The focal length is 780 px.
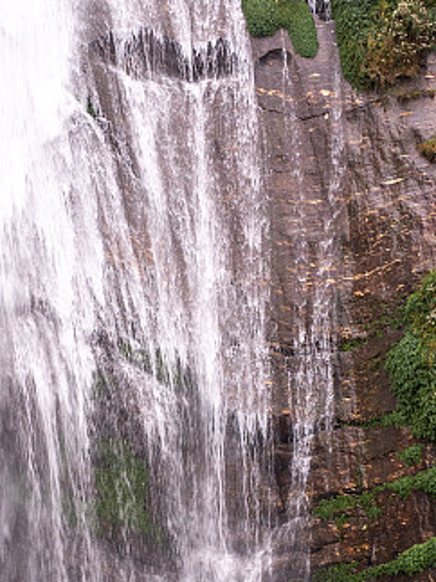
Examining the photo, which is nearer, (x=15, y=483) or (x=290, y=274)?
(x=15, y=483)

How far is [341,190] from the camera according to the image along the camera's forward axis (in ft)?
59.2

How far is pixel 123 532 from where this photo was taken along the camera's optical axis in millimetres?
14393

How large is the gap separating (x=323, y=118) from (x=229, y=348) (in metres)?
6.25

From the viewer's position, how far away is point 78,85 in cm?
1915

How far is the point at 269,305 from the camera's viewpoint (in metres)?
17.1

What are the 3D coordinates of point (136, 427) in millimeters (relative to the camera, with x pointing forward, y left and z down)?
(15205, 1624, 2714)

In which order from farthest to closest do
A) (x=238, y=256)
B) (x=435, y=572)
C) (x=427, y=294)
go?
(x=238, y=256)
(x=427, y=294)
(x=435, y=572)

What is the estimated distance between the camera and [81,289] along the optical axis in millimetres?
16142

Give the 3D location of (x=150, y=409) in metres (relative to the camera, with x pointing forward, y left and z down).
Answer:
(15.43, 1.35, 2.39)

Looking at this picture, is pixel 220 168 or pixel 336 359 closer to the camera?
pixel 336 359

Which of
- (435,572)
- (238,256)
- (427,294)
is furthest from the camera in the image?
(238,256)

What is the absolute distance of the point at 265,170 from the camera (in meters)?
19.1

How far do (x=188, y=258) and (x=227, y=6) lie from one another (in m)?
7.62

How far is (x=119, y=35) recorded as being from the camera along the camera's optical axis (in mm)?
20441

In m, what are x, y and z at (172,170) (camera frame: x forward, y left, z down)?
(18.79, 1.09, -2.63)

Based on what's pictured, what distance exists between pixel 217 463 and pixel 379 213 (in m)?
6.17

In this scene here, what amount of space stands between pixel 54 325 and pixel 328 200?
670cm

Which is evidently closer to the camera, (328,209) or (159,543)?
(159,543)

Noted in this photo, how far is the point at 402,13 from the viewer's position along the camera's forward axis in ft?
62.8

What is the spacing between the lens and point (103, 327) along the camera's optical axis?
15869mm

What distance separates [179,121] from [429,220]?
6675 mm

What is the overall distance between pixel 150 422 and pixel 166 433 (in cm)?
39
